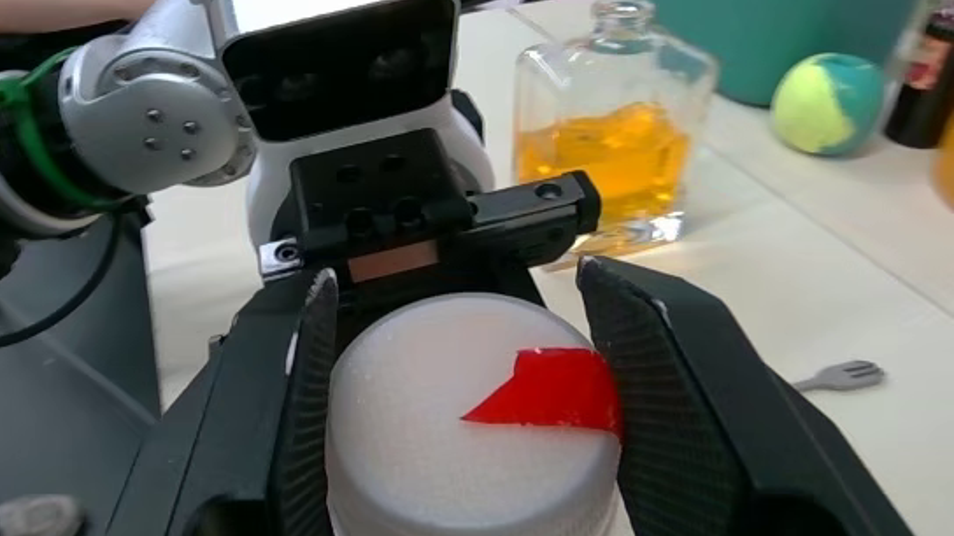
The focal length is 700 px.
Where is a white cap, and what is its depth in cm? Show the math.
Location: (472, 526)
Edges: (327, 463), (616, 463)
Apparent size = 616 - 327 = 289 px
Physical size ~ 3.4 cm
Distance from the camera = focal length * physical size / apparent size = 700 * 3.4 / 289 = 8.2 cm
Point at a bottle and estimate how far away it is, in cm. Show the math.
Location: (612, 102)
Edges: (514, 131), (697, 131)
Apparent size = 697 - 514 = 183 px
Physical size ~ 9.4 cm
Distance from the camera = focal length * physical size / apparent size = 700 * 9.4 / 183 = 36.0 cm
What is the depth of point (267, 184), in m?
0.16
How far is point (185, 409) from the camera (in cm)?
6.7
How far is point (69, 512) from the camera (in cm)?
107.8
